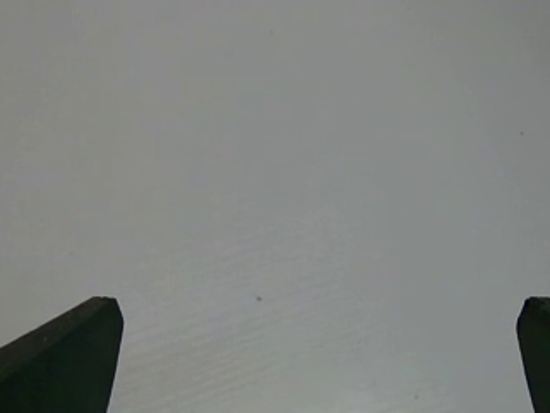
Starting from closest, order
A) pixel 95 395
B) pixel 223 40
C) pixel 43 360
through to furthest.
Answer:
pixel 43 360 → pixel 95 395 → pixel 223 40

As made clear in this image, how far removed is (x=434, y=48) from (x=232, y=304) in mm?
230

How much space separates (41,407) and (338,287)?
0.227 metres

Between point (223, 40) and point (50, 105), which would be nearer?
point (50, 105)

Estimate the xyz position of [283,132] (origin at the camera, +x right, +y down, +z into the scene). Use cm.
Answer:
(0.5, -4.0, 37.4)

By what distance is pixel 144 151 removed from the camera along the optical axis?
349 millimetres

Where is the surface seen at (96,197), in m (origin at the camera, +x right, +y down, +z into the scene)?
(-0.084, -0.004, 0.330)

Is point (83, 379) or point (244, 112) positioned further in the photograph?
point (244, 112)

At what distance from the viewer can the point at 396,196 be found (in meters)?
0.364

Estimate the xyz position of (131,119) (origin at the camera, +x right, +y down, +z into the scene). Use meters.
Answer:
(-0.074, -0.045, 0.359)

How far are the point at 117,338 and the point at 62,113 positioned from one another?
8.87 inches

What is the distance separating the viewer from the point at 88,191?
1.085 ft

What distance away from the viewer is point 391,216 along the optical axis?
1.168 ft

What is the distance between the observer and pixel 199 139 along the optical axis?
360mm

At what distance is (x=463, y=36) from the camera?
1.477 feet

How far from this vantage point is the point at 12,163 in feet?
1.087

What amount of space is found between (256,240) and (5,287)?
0.113 m

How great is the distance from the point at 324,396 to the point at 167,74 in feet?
0.643

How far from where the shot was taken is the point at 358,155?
0.375 meters

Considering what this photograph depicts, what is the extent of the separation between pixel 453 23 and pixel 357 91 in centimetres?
10.8

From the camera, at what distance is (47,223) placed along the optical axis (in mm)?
317

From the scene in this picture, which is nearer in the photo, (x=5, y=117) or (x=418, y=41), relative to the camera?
(x=5, y=117)

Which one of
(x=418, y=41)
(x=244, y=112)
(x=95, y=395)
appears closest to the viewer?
(x=95, y=395)
